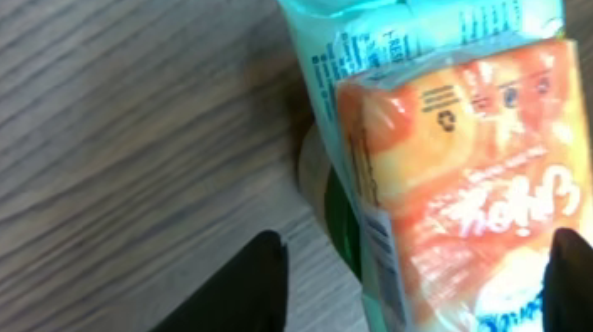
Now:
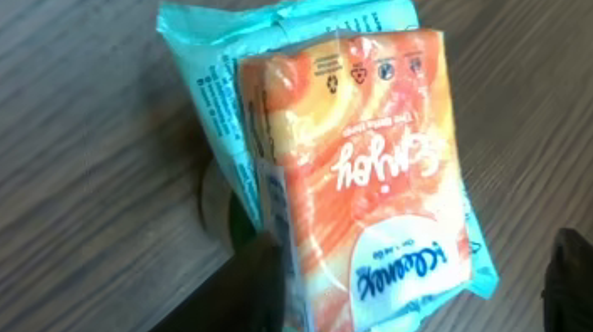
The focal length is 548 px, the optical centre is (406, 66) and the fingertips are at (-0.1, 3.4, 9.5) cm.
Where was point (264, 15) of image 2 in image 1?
out of view
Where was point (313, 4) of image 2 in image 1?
out of view
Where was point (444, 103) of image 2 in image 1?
[578, 125]
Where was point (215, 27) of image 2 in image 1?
out of view
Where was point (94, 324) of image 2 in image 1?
[190, 265]
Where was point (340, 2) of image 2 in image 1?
out of view
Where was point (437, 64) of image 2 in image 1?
[569, 82]
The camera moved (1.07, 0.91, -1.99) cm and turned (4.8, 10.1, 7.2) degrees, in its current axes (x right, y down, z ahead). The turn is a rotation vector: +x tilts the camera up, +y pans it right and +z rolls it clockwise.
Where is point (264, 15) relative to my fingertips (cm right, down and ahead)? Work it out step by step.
Match in image 1: out of view, so can't triangulate
Depth by eye ~ 15.9 cm
Right of the camera = (x - centre x) * depth / focal length = (264 - 406) * 15.9 / 548 = -4.1 cm
Down from the camera = (y - centre y) * depth / focal length = (15 - 66) * 15.9 / 548 = -1.5 cm
Offset = (right, down, depth) - fingertips = (-4.1, -1.5, 15.9) - (-0.1, 3.4, 9.5) = (-4.0, -4.9, 6.4) cm
Between the fingers? no
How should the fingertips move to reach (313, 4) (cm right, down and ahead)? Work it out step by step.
Match in image 1: out of view, so can't triangulate
Depth by eye ~ 16.5 cm
Right of the camera = (x - centre x) * depth / focal length = (313 - 406) * 16.5 / 548 = -2.8 cm
Down from the camera = (y - centre y) * depth / focal length = (4 - 66) * 16.5 / 548 = -1.9 cm
Offset = (right, down, depth) - fingertips = (-2.8, -1.9, 16.5) - (-0.1, 3.4, 9.5) = (-2.7, -5.3, 7.0) cm
Between the fingers? no
